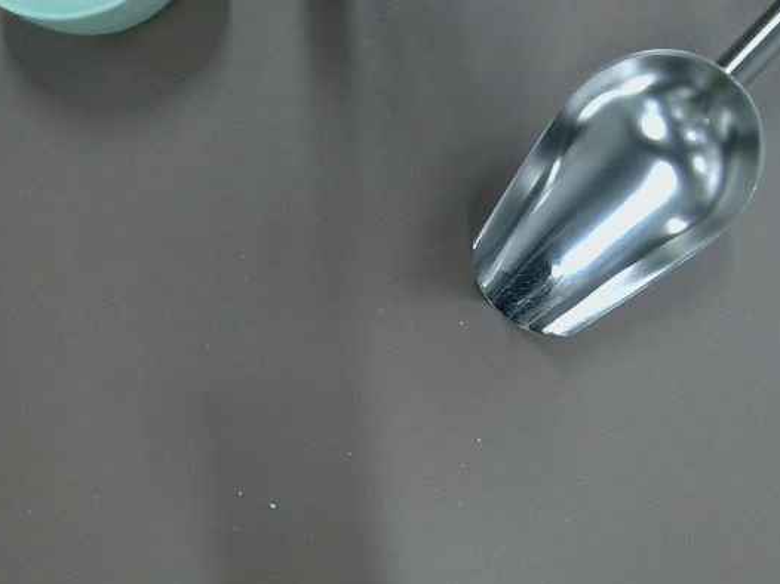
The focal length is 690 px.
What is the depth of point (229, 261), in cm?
38.1
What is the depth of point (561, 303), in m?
0.347
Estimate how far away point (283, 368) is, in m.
0.377
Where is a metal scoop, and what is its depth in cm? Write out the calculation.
Location: (614, 194)
Edges: (587, 81), (730, 224)
Size in the image = √((730 − 587)² + (224 − 81)²) = 202 px
Real size ≈ 9.6 cm
Depth = focal length × real size / size in the image = 690 × 9.6 / 202 = 32.8 cm
